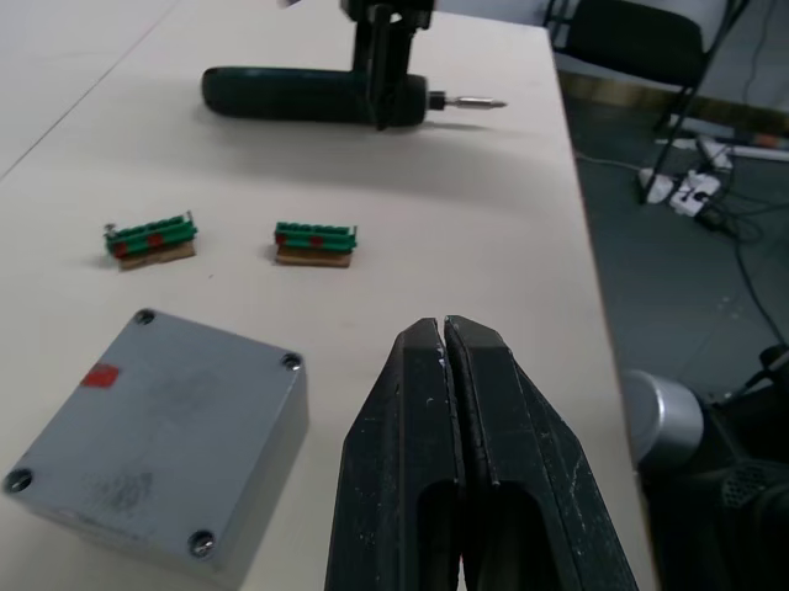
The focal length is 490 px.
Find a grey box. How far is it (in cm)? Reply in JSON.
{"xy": [165, 456], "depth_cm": 14.6}
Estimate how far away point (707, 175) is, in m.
1.40
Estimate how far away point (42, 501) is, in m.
0.14
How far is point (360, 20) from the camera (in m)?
0.29
